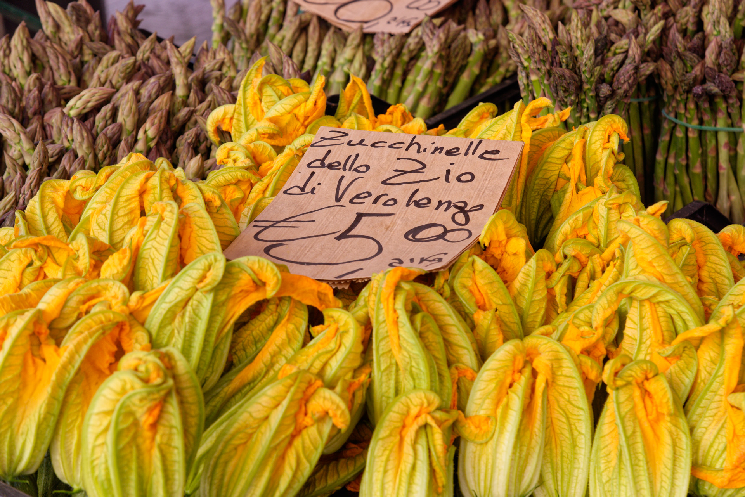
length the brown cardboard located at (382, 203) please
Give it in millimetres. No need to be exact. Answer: About 185 mm.
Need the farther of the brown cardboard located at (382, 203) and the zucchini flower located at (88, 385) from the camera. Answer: The brown cardboard, it's more distant.
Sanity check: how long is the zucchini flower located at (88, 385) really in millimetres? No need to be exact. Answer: I make the zucchini flower located at (88, 385) about 84 mm.
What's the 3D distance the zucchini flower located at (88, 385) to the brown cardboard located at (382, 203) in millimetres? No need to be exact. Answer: That's roughly 209 mm.
